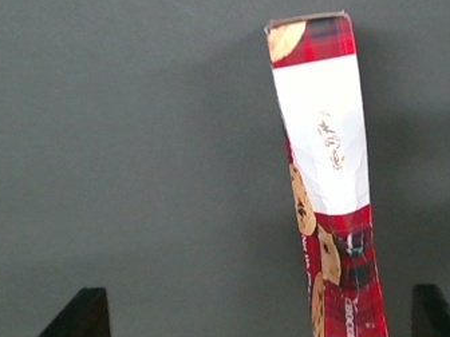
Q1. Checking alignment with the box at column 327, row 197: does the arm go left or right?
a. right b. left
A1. a

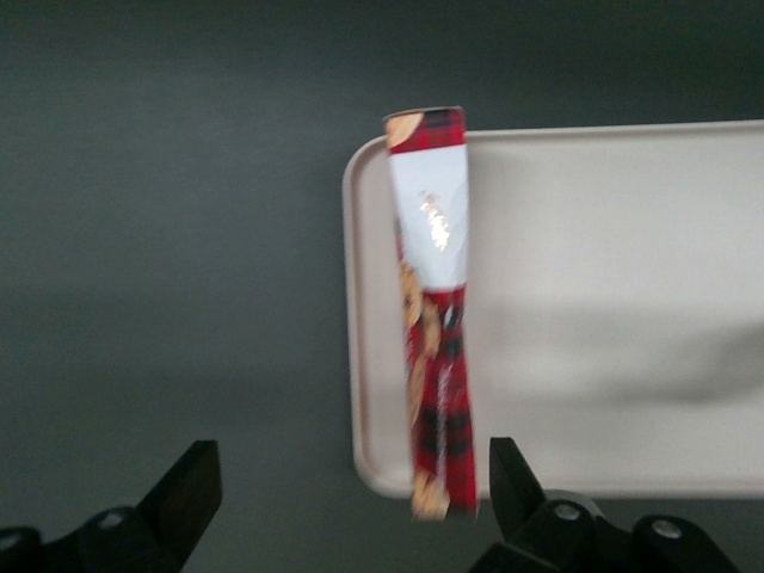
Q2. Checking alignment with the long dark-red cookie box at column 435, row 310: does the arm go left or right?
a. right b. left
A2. a

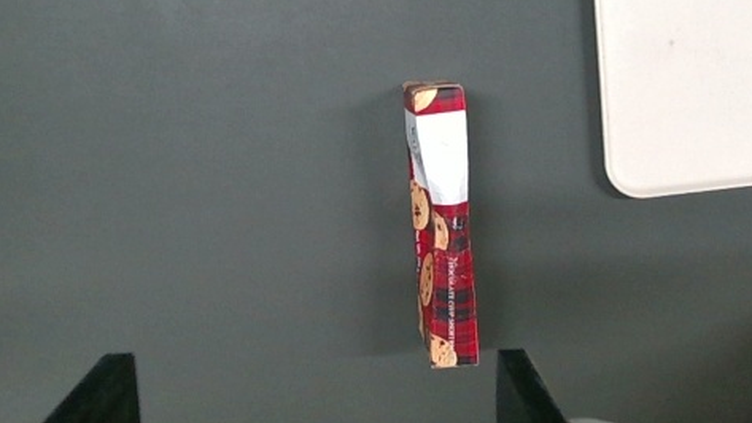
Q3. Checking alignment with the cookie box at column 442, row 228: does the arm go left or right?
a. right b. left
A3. a

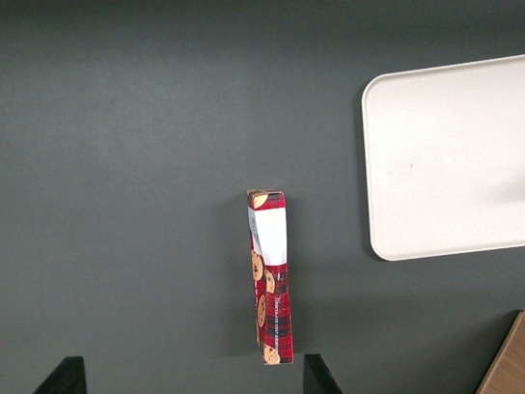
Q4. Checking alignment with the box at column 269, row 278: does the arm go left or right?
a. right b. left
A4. a

